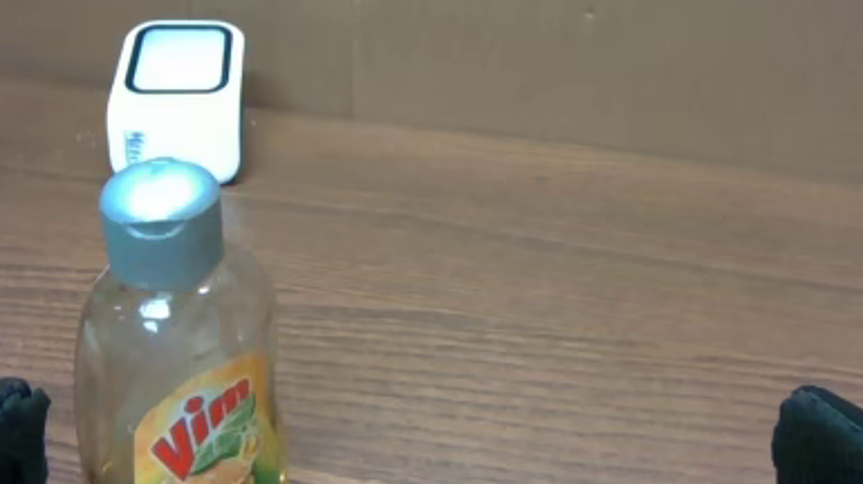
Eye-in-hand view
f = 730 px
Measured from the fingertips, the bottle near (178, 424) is 14 centimeters away.
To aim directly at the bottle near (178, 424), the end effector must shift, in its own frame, down.
